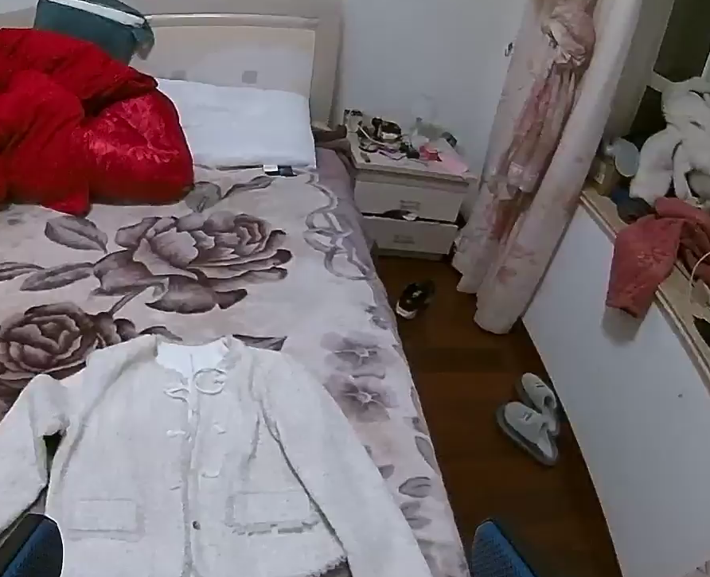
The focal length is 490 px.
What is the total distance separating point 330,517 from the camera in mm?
722

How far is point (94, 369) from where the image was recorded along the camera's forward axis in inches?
32.70

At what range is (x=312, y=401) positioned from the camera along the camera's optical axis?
0.89 meters

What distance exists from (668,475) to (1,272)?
72.60 inches

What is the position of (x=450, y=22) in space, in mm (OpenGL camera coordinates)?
(431, 1109, -1805)

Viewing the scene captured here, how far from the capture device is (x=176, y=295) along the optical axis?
3.546 ft

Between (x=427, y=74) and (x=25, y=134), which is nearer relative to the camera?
(x=25, y=134)

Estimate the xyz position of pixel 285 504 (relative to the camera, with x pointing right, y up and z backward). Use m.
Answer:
(-0.106, -0.346, -0.731)

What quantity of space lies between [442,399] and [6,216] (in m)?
1.50

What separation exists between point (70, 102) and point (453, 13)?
147.5 cm

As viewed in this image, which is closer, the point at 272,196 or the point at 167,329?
the point at 167,329

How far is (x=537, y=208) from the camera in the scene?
62.46 inches

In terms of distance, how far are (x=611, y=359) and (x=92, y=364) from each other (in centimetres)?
142.5

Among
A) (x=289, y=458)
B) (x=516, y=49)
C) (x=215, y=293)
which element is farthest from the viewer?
(x=516, y=49)

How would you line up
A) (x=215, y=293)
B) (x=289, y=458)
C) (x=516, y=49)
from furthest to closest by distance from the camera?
(x=516, y=49) > (x=215, y=293) > (x=289, y=458)

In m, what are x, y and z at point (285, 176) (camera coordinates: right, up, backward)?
(-0.218, 0.373, -1.585)

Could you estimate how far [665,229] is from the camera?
1.28 metres

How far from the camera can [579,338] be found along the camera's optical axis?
5.121 feet

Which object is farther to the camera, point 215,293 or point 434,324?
point 434,324

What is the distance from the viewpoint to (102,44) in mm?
1400

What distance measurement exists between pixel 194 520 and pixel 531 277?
1450 mm

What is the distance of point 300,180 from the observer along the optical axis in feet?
5.19

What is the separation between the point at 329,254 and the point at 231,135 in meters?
0.64
